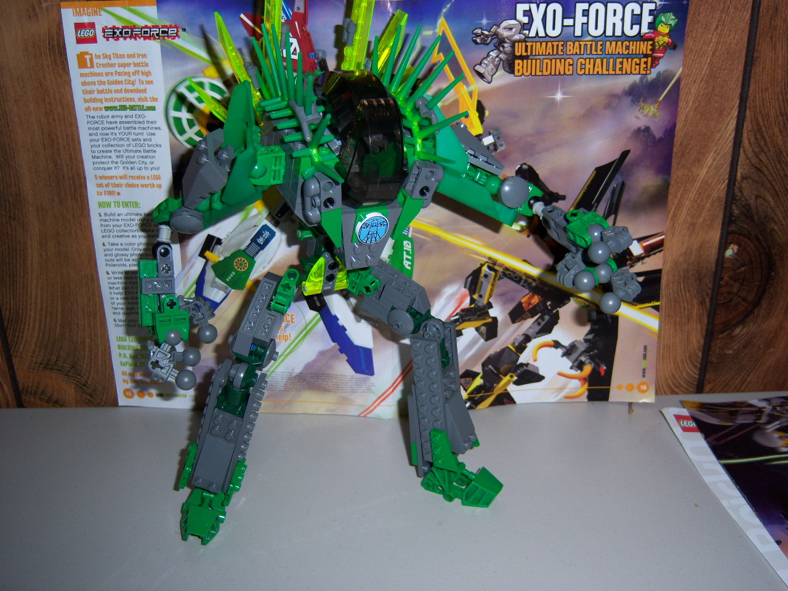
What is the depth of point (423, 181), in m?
0.381
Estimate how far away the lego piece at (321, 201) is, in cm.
36.8
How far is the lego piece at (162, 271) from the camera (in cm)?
40.1
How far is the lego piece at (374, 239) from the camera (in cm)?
39.0
